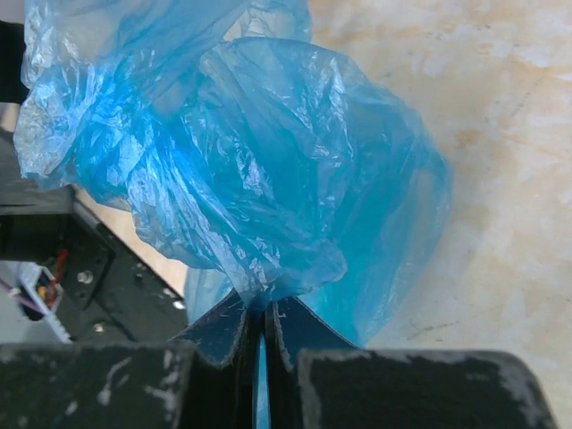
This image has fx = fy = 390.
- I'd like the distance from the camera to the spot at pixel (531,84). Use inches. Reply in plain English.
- From the lens, the spot at pixel (531,84) is about 9.0 in away.
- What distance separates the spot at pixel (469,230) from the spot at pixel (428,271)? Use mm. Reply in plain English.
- Taking depth into account, the spot at pixel (469,230) and the spot at pixel (428,271) are 34 mm apart.
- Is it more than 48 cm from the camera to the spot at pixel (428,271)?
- No.
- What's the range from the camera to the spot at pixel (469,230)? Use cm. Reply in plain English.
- The distance from the camera to the spot at pixel (469,230) is 23.3 cm.
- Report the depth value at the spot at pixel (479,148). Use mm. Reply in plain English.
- From the lens, the spot at pixel (479,148) is about 237 mm away.
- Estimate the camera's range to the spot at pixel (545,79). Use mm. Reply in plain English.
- From the viewpoint of this photo, the spot at pixel (545,79) is 226 mm away.
